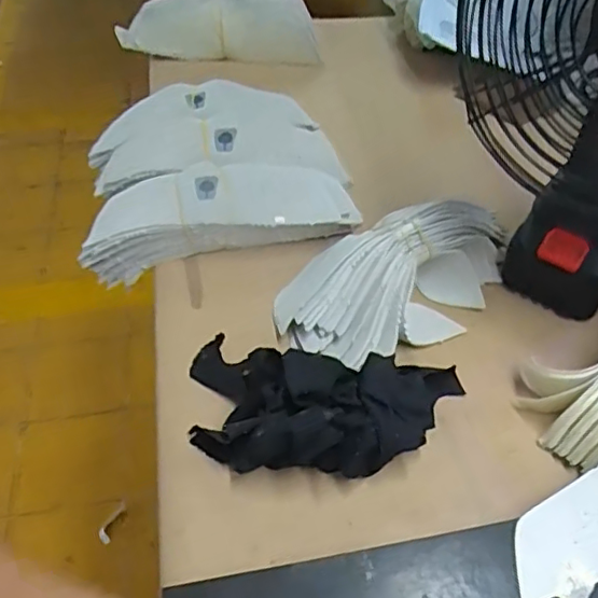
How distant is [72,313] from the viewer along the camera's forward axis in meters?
1.467

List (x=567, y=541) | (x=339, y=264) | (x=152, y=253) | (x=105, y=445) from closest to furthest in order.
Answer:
(x=567, y=541), (x=339, y=264), (x=152, y=253), (x=105, y=445)

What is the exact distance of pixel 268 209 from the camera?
482mm

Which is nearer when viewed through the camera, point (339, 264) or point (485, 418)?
point (485, 418)

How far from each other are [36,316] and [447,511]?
131.4cm

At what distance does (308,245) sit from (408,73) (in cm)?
33.1

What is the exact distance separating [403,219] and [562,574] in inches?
10.01

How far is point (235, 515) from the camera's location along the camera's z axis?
36.2 cm

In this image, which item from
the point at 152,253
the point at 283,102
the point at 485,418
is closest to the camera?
the point at 485,418

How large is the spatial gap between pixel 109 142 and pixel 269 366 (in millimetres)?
288

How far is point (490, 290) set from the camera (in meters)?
0.490

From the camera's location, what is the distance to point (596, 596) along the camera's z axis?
307mm

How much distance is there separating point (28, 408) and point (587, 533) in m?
1.180

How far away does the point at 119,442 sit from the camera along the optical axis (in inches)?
49.53

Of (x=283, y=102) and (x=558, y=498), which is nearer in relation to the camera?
(x=558, y=498)

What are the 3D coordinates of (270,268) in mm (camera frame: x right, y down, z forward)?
(-21, -23, 499)

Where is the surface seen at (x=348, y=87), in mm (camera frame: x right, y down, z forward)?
(55, -231, 716)

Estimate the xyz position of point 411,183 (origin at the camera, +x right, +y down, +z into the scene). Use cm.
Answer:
(12.5, -12.8, 71.8)

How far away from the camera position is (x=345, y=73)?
0.719 m

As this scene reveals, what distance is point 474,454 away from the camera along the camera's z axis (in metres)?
0.389

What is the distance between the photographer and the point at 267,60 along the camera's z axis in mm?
735

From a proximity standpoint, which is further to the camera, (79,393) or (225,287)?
(79,393)

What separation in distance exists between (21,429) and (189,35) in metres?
0.876
